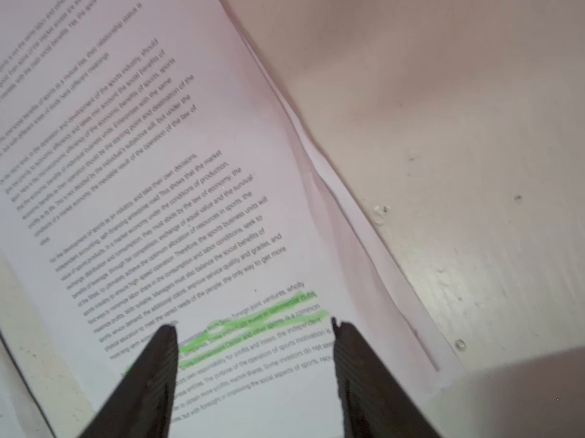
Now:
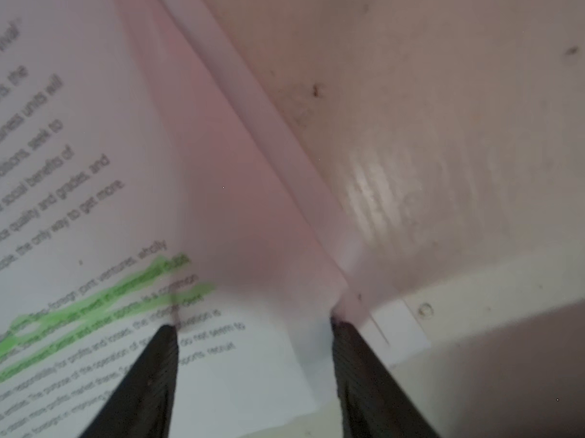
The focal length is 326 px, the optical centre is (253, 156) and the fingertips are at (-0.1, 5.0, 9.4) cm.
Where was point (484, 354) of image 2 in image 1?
[507, 386]
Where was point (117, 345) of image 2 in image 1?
[265, 347]
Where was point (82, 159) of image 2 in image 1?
[268, 235]
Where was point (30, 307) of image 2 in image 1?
[221, 315]
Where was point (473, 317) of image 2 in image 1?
[494, 354]
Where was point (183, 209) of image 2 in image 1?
[315, 265]
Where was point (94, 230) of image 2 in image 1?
[266, 272]
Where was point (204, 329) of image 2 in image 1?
[319, 342]
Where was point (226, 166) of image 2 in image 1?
[340, 243]
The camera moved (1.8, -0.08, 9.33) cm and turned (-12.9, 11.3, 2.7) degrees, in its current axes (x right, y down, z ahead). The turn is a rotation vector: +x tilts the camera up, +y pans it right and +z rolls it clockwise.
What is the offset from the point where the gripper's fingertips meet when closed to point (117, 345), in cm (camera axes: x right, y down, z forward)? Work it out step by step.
In image 1: (265, 347)
Lens distortion: small
Without the rotation = (265, 347) rotated by (12.9, -11.3, -2.7) degrees = (209, 260)
Parallax in x = 209 − 117 = 92 px
Pixels from centre = 209 − 253 = -44 px
Depth = (focal length × move right − pixels from centre × move ahead) / parallax = (326 × 1.8 − (-44) × 9.33) / 92 = (586.8 − (-410.52)) / 92 = 997.32 / 92 = 10.8 cm
Right of the camera ≈ -4.5 cm
Down from the camera ≈ 5.9 cm
Offset = (right, down, depth) − fingertips = (-4.5, 5.9, 10.8) − (-0.1, 5.0, 9.4) = (-4.4, 0.9, 1.4) cm
If I closed now, would that point be between the fingertips? maybe
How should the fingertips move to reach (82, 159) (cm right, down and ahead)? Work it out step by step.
In image 1: (268, 235)
Lens distortion: small
Without the rotation = (268, 235) rotated by (12.9, -11.3, -2.7) degrees = (205, 161)
Parallax in x = 205 − 82 = 123 px
Pixels from centre = 205 − 253 = -48 px
Depth = (focal length × move right − pixels from centre × move ahead) / parallax = (326 × 1.8 − (-48) × 9.33) / 123 = (586.8 − (-447.84)) / 123 = 1034.64 / 123 = 8.4 cm
Right of the camera = (x − centre x) × depth / focal length = (82 − 253) × 8.4 / 326 = -4.4 cm
Down from the camera = (y − centre y) × depth / focal length = (159 − 156) × 8.4 / 326 = 0.1 cm
Offset = (right, down, depth) − fingertips = (-4.4, 0.1, 8.4) − (-0.1, 5.0, 9.4) = (-4.3, -4.9, -1.0) cm
If I closed now, would that point be between the fingertips? no
